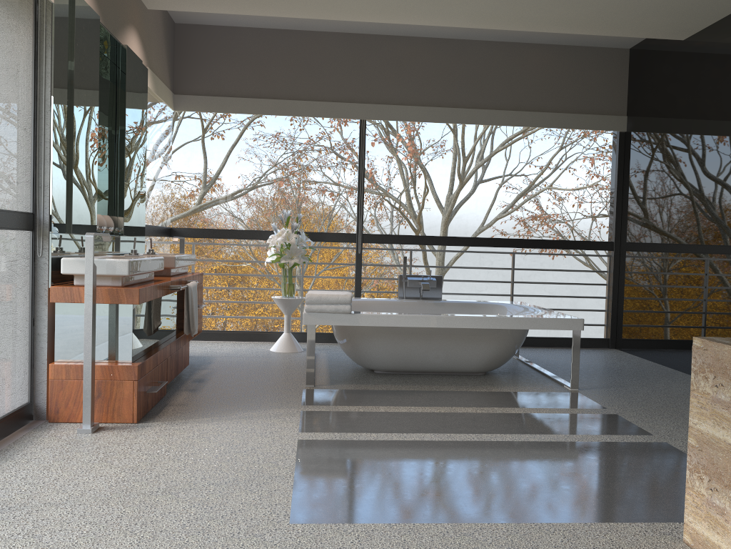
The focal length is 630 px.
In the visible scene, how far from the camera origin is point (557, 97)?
20.5ft

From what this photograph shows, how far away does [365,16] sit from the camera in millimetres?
5040

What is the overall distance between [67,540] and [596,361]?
4714 millimetres

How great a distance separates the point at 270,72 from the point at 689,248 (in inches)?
159

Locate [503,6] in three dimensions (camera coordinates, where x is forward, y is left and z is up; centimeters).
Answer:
(474, -104, 196)

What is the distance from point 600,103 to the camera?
629 centimetres

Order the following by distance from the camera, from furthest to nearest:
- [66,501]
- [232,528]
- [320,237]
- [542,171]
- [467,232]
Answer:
[542,171]
[467,232]
[320,237]
[66,501]
[232,528]

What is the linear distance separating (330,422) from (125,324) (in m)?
1.21

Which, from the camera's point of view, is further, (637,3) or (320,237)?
(320,237)

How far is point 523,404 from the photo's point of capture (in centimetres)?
399

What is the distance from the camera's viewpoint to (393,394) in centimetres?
415

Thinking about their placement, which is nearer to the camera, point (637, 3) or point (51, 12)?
point (51, 12)

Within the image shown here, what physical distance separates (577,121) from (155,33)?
400 centimetres

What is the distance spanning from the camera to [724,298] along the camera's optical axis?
15.5 feet

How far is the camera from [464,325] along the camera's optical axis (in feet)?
14.3

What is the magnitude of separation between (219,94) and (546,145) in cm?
445

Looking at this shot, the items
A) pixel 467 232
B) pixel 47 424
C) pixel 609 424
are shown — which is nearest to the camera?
pixel 47 424

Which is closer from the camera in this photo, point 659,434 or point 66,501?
point 66,501

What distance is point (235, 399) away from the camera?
12.7 feet

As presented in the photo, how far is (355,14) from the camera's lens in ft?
16.4

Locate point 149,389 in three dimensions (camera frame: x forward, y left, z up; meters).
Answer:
(3.52, 1.20, -0.68)

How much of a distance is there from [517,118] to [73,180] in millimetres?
4234

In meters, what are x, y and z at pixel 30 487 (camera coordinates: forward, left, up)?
(2.44, 1.29, -0.84)
